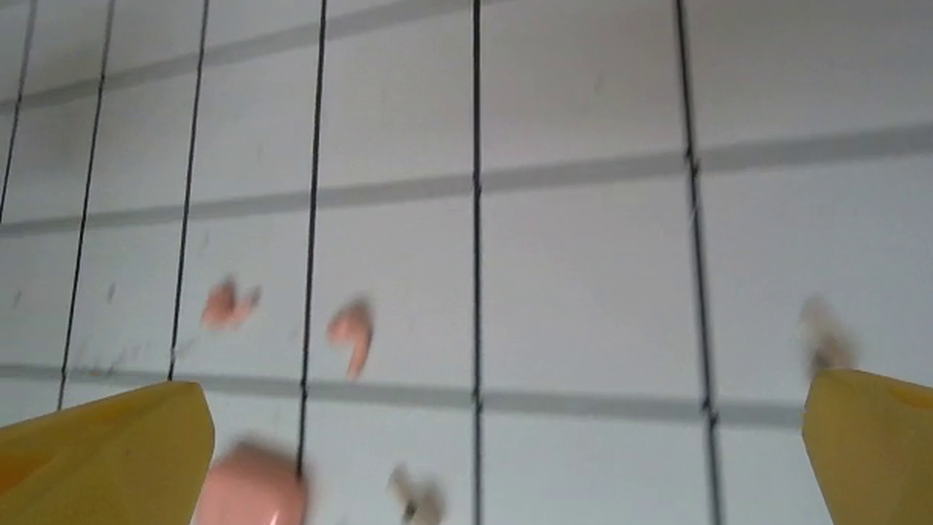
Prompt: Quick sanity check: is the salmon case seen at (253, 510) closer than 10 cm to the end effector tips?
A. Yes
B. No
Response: B. No

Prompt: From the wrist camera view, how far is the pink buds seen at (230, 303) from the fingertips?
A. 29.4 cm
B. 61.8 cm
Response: A. 29.4 cm

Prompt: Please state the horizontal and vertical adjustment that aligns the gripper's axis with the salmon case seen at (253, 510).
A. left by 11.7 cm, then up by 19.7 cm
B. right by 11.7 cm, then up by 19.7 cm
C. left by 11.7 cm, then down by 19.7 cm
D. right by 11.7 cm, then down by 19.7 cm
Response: C. left by 11.7 cm, then down by 19.7 cm

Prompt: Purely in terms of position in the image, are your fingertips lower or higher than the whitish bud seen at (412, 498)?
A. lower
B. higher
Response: B. higher

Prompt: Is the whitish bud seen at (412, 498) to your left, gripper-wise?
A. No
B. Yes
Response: B. Yes

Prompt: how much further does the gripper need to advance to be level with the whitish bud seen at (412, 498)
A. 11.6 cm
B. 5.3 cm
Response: A. 11.6 cm

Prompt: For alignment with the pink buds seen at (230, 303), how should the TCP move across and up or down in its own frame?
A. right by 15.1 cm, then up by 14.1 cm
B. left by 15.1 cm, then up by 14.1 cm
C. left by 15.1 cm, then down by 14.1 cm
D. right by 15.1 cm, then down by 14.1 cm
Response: C. left by 15.1 cm, then down by 14.1 cm

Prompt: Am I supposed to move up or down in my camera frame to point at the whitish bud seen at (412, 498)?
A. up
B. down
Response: B. down

